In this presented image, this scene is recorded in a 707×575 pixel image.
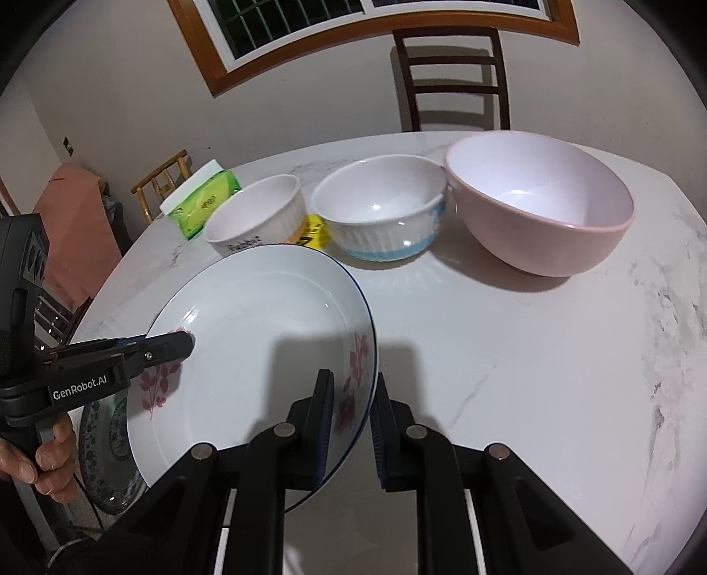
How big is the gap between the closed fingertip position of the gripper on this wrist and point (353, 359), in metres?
0.011

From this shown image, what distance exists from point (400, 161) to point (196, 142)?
141.2cm

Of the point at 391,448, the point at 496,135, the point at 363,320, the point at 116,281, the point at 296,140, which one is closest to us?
the point at 391,448

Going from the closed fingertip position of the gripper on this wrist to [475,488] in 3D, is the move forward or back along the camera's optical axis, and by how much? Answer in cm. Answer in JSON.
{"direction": "back", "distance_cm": 6.8}

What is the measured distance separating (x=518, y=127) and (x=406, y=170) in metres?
0.921

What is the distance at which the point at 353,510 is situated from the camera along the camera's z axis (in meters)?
0.123

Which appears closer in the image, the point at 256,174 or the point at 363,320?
the point at 363,320

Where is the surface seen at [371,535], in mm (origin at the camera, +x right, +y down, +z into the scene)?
(13, 128, 111)

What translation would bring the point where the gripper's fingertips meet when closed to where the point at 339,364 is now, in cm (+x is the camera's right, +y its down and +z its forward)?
(-0.6, -0.7, 0.6)

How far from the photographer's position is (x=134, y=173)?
1288 millimetres

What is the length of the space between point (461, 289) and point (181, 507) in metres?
0.206

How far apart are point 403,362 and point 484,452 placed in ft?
0.353

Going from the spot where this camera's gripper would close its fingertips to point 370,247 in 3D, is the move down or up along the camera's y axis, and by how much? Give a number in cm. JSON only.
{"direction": "up", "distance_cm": 7.9}

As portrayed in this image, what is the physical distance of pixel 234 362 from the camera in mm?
160

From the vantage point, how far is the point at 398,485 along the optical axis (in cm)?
6.5

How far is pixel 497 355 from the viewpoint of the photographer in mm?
155

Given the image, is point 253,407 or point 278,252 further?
point 278,252

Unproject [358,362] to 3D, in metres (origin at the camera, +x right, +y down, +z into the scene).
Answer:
(0.004, 0.026, 0.121)

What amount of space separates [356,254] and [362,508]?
0.582 ft

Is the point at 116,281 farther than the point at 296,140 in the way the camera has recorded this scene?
No

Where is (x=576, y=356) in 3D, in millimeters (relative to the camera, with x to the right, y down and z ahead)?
(153, 34, 133)

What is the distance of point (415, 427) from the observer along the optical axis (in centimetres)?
7.8

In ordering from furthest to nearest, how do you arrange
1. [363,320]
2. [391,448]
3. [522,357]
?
1. [522,357]
2. [363,320]
3. [391,448]

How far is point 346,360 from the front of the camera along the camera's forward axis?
0.435ft

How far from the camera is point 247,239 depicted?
0.728 feet

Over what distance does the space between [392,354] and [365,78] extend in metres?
1.038

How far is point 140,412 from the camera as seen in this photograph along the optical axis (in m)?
0.131
